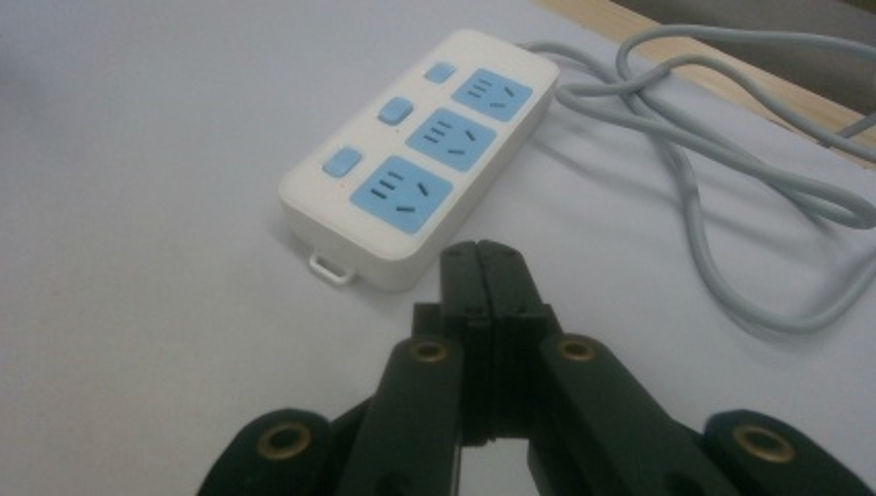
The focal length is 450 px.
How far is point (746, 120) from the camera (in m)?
0.290
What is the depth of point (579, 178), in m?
0.250
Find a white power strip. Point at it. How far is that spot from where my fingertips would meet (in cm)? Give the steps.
Where the fingertips would meet: pixel (472, 274), depth ~ 11.2 cm
White power strip: pixel (381, 193), depth ~ 19.6 cm
Ahead = object depth - fingertip depth = 19.6 - 11.2 = 8.4 cm
Right of the fingertips ~ -3.3 cm
Down from the fingertips ~ -3.0 cm
Straight-line distance = sqrt(ahead**2 + right**2 + down**2) = sqrt(8.4**2 + (-3.3)**2 + (-3.0)**2) = 9.5 cm
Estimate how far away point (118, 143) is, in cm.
24.2
